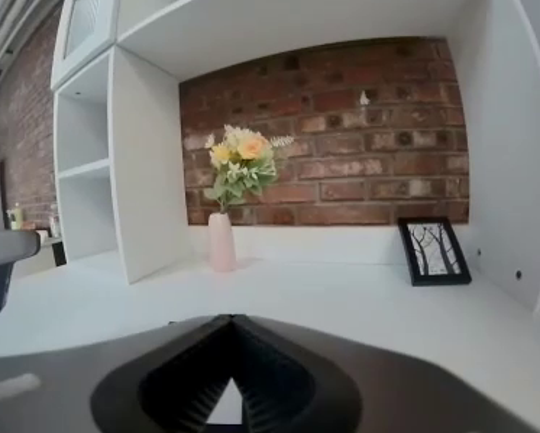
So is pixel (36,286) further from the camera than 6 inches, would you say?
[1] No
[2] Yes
[2]

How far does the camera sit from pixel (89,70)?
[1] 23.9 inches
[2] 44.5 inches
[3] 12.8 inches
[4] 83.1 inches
[3]

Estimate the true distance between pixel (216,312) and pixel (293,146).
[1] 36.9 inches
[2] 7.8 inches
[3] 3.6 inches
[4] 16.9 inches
[4]

